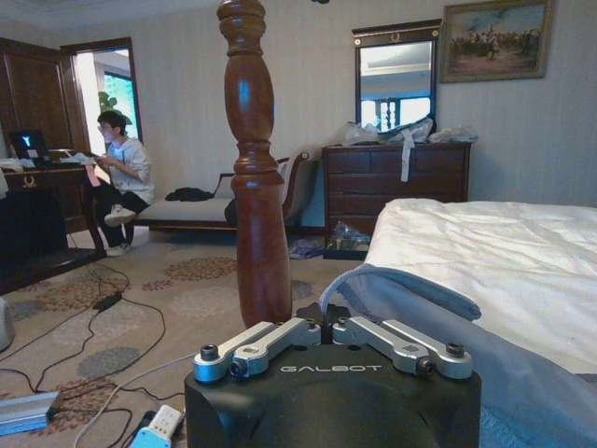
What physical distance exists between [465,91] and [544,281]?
3038 millimetres

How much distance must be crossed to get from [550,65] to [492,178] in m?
0.99

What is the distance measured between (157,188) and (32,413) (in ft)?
10.65

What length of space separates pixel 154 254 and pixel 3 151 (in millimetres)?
1987

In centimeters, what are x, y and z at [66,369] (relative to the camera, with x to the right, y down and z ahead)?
(-98.2, 59.1, 153.4)

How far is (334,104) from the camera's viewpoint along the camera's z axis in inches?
137.25

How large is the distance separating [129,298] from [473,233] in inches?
80.14

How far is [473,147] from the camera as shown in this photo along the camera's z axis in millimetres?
3252

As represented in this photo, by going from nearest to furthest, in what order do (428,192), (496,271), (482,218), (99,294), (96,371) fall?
(496,271)
(482,218)
(96,371)
(99,294)
(428,192)

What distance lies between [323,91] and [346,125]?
2.009 feet

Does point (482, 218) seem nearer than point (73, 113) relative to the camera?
Yes

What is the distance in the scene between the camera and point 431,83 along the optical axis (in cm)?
319.8

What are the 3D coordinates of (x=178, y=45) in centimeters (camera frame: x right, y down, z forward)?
(-125.3, -189.6, 377.2)

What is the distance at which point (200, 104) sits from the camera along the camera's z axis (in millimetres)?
3841

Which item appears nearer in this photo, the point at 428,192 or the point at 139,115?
the point at 428,192

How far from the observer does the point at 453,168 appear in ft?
9.46

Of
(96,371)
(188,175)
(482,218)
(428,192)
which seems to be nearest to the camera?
(482,218)

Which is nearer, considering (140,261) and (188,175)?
(140,261)

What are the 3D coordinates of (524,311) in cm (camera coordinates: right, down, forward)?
(33.7, 12.4, 54.8)

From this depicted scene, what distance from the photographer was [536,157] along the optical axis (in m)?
3.14

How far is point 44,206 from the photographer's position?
9.062 ft

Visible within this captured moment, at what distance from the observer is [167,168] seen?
4091 millimetres

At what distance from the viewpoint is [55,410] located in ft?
4.18
